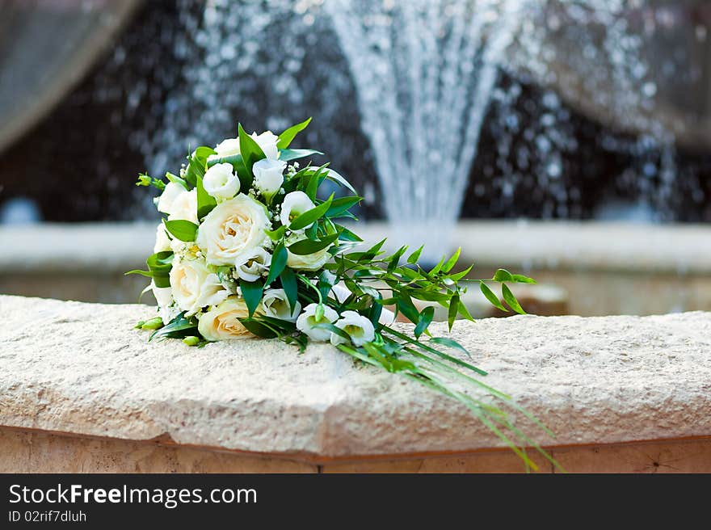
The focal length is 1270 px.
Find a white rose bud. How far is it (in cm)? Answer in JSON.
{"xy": [233, 231], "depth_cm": 121.1}
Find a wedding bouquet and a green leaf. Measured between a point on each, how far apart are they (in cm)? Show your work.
Wedding bouquet: at (308, 274), depth ≈ 122.7 cm
Green leaf: at (312, 245), depth ≈ 118.4 cm
Offset across the image ≈ 2.8 cm
Depth offset = 122.7 − 118.4 = 4.3 cm
Total distance = √(offset across the image² + depth offset²) = √(2.8² + 4.3²) = 5.1 cm
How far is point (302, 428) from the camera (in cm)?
105.5
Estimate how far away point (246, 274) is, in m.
1.19
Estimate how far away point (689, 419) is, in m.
1.16
